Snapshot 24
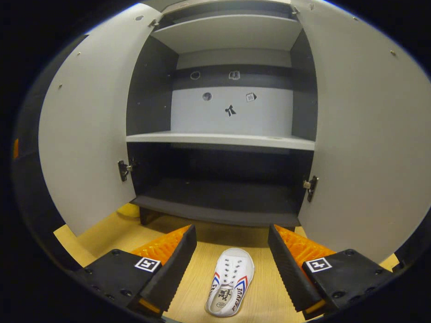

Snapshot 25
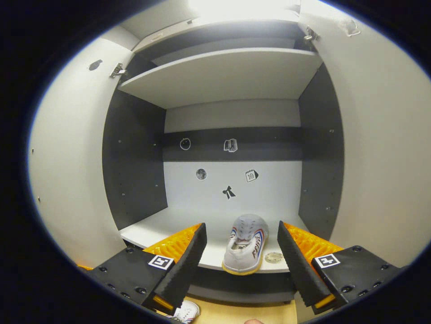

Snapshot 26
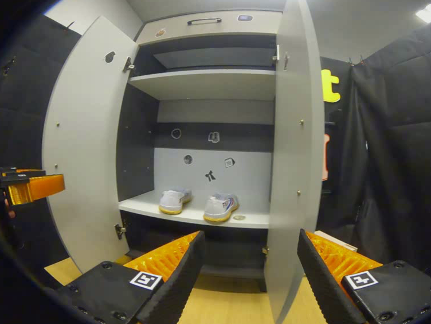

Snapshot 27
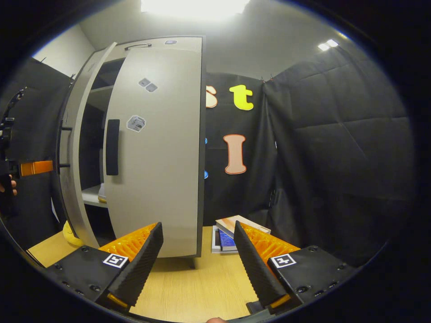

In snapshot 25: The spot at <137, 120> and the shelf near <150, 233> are 14.6 inches apart.
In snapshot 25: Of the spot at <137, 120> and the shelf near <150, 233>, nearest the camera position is the shelf near <150, 233>.
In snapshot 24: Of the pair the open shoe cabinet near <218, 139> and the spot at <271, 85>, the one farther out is the spot at <271, 85>.
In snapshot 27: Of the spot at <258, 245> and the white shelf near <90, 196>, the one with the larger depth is the white shelf near <90, 196>.
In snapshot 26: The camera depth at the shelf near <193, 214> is 20.4 inches.
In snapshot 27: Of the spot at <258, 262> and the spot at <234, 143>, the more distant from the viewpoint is the spot at <234, 143>.
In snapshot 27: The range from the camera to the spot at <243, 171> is 42.2 inches.
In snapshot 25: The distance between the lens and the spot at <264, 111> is 16.4 inches.
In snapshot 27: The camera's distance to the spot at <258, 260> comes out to 2.8 inches.
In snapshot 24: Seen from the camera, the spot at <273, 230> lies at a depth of 4.6 inches.
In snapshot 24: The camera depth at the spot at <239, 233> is 15.6 inches.
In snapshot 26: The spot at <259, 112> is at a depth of 27.0 inches.
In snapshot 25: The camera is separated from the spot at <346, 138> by 5.1 inches.
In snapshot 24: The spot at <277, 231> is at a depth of 4.5 inches.
